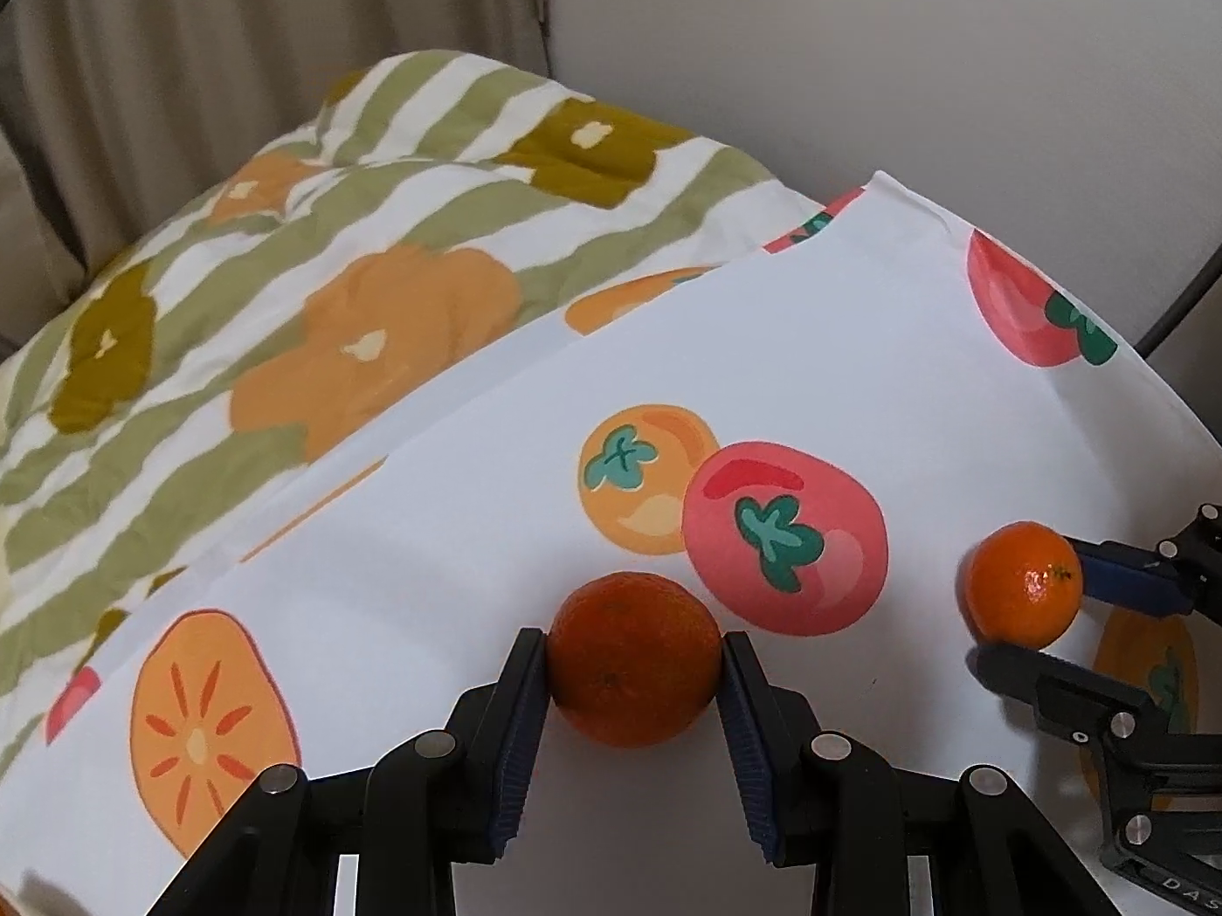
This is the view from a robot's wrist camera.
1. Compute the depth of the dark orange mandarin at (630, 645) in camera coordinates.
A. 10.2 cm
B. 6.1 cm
A. 10.2 cm
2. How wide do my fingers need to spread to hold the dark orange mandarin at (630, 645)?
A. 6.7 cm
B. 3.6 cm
B. 3.6 cm
